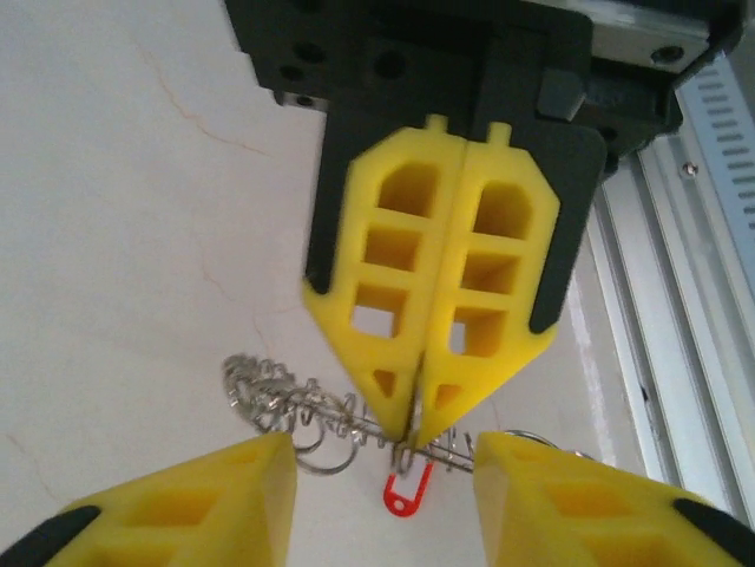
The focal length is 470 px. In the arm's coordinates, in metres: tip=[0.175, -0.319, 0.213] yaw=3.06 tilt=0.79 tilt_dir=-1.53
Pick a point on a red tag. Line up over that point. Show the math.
Red tag: pixel (402, 495)
Going straight down, the gripper lands at: (385, 455)
Gap right in the image ≈ -0.014 m, ignoring height (the point only appears right of the landing spot because of the viewpoint)
Gap up in the image ≈ -0.027 m
Image right, in the arm's axes = (cos(yaw), sin(yaw)) = (cos(3.06), sin(3.06)) = (-0.997, 0.082)
Image up, in the arm's axes = (-sin(yaw), cos(yaw)) = (-0.082, -0.997)
Move = gap right × image right + gap up × image up = -0.014 × (-0.997, 0.082) + (-0.027) × (-0.082, -0.997) = (0.016, 0.026) m
Goal = tip + move = (0.175, -0.319) + (0.016, 0.026) = (0.191, -0.293) m
Distance to move = √(0.016² + 0.026²) = 0.031 m
Lined up before moving (within 0.02 m)? 0.031 ≥ 0.02, so no
